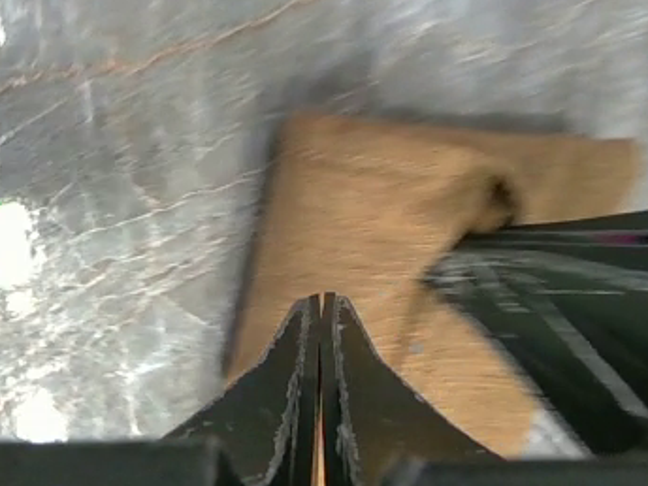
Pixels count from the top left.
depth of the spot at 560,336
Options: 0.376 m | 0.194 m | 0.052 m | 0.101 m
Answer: 0.194 m
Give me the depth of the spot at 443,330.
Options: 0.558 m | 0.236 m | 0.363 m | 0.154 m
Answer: 0.236 m
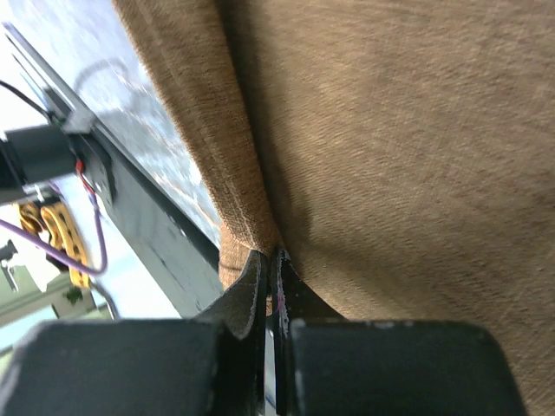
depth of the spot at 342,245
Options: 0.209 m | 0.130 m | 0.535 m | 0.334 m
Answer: 0.130 m
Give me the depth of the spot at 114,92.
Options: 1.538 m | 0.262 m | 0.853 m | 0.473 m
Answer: 0.262 m
